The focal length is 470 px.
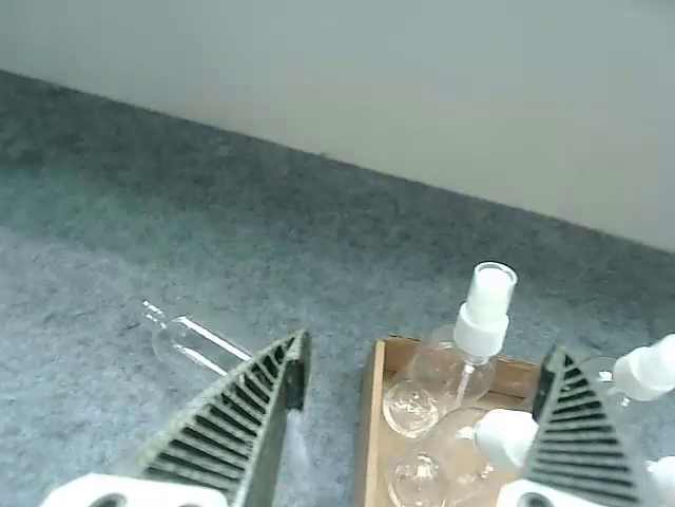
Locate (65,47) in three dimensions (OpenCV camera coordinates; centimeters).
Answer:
(-23.7, -17.3, 39.7)

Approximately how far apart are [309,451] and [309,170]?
0.786 feet

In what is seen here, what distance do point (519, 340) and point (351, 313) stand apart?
133 millimetres

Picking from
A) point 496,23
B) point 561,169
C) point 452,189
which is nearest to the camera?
point 496,23

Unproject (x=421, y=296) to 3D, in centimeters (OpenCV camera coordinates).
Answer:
(5.6, 3.3, 37.2)

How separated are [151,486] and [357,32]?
1.122 ft

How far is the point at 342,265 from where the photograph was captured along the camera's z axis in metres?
0.372

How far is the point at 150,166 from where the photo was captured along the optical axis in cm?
39.1

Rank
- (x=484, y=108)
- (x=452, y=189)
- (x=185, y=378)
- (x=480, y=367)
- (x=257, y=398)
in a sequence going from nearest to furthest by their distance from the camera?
(x=257, y=398), (x=480, y=367), (x=185, y=378), (x=484, y=108), (x=452, y=189)

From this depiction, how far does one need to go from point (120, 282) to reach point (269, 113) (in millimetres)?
190

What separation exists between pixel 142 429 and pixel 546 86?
36.0 centimetres

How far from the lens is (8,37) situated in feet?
1.305

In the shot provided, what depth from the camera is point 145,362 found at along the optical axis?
0.971 ft

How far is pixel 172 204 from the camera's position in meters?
0.372

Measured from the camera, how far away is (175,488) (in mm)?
74

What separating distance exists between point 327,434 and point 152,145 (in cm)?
27.9

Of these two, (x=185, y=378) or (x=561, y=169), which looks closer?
(x=185, y=378)

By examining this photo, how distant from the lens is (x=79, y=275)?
32.1cm

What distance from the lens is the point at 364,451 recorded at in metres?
0.267

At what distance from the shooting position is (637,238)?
0.465m

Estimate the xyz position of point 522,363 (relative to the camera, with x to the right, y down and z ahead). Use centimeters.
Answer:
(11.2, 7.1, 30.8)

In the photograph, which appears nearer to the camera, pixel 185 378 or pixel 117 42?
pixel 185 378

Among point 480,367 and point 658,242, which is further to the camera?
point 658,242
